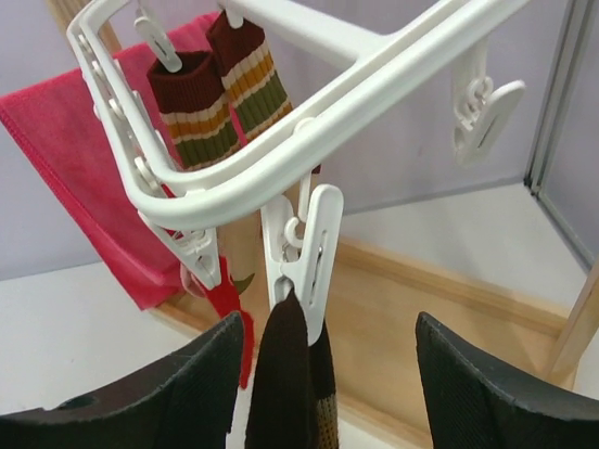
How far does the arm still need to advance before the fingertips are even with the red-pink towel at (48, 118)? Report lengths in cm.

28.9

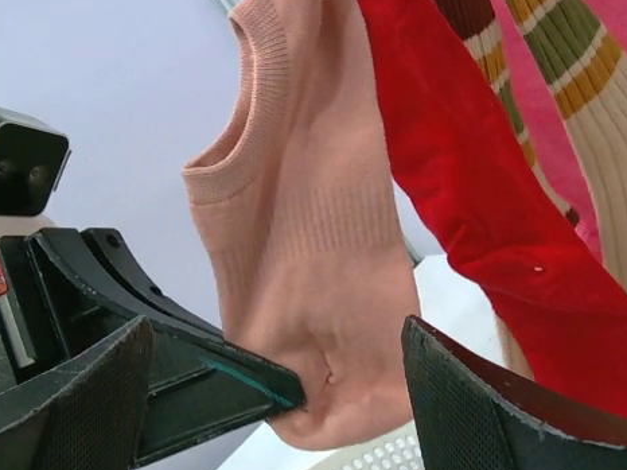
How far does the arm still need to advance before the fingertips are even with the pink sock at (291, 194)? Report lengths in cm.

6.5

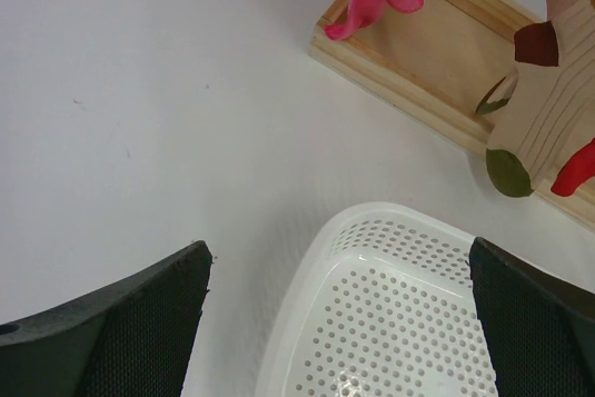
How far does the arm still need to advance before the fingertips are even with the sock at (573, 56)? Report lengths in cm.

23.3

